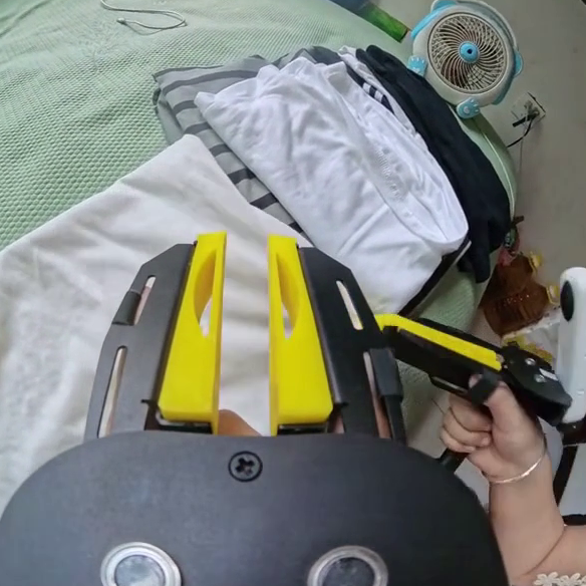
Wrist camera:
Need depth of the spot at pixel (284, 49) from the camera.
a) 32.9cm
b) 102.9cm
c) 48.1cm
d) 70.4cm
c
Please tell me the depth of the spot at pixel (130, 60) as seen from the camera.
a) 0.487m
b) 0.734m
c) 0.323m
c
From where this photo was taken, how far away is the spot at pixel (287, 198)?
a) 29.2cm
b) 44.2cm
a
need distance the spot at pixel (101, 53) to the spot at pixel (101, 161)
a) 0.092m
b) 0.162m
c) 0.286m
c
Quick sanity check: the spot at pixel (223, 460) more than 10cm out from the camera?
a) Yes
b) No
b
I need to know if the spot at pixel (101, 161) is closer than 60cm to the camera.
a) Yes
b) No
a
